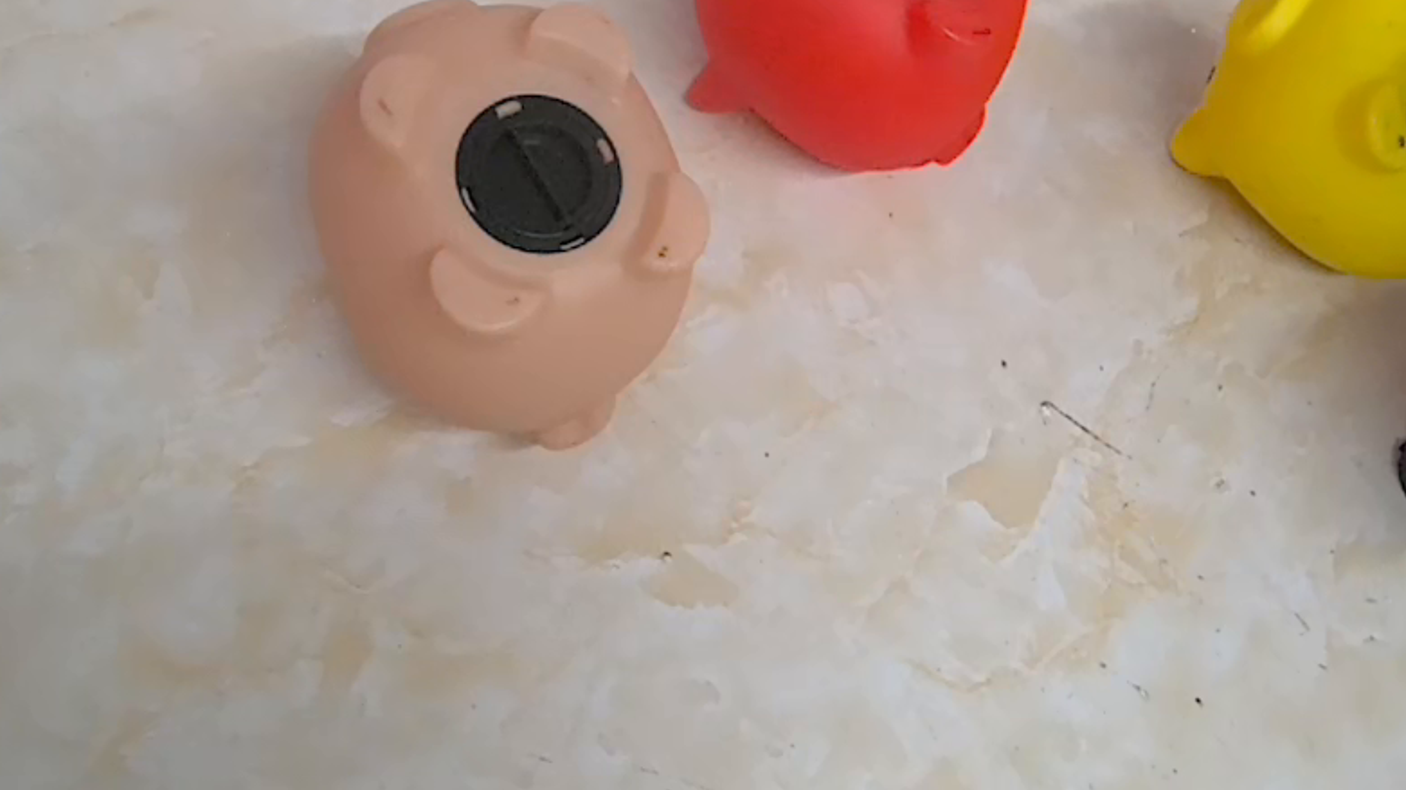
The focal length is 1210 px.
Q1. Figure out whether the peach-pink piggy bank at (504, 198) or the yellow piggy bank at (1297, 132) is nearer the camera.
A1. peach-pink piggy bank

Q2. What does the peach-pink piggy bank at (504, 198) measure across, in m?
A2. 0.096

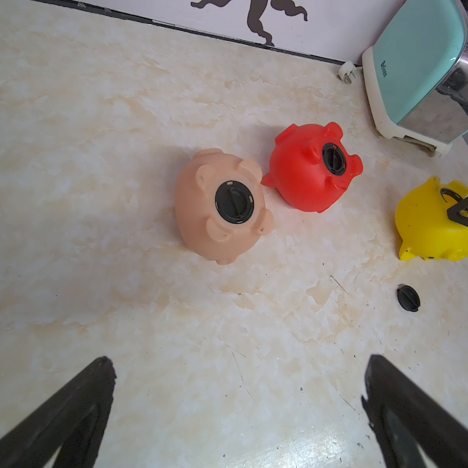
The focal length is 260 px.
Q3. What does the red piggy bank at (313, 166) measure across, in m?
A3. 0.115

